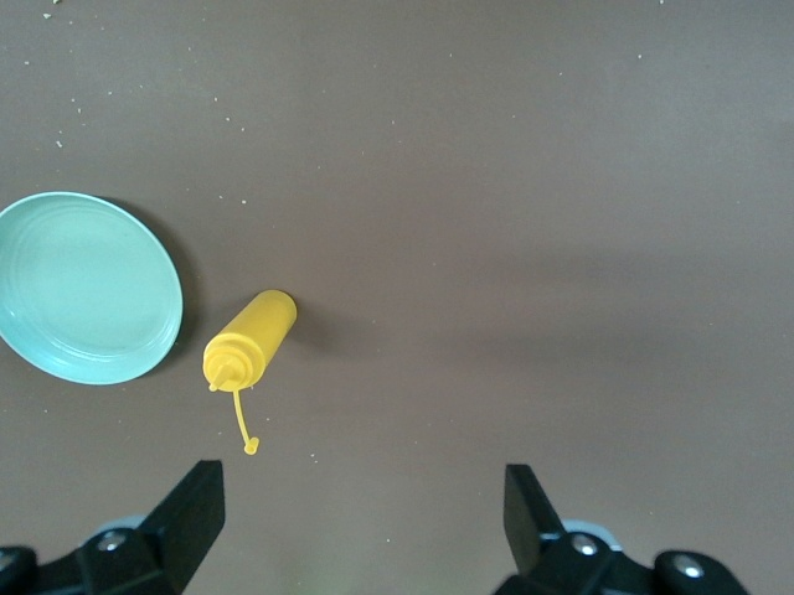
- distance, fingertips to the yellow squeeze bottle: 9 inches
